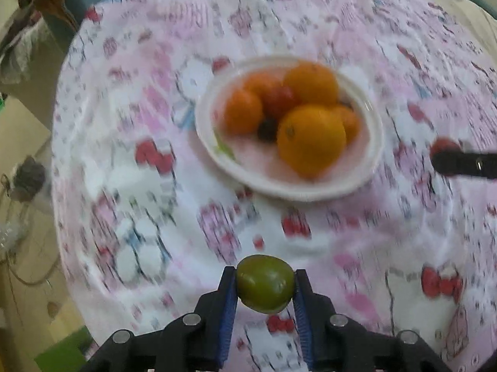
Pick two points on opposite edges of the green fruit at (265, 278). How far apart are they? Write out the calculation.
Physical size ≈ 2.9 cm
Opposite edges: (265, 255), (265, 313)
Size in pixels = 313 − 255 = 58 px
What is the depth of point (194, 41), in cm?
26.8
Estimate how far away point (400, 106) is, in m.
0.249
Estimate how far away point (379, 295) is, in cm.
19.2
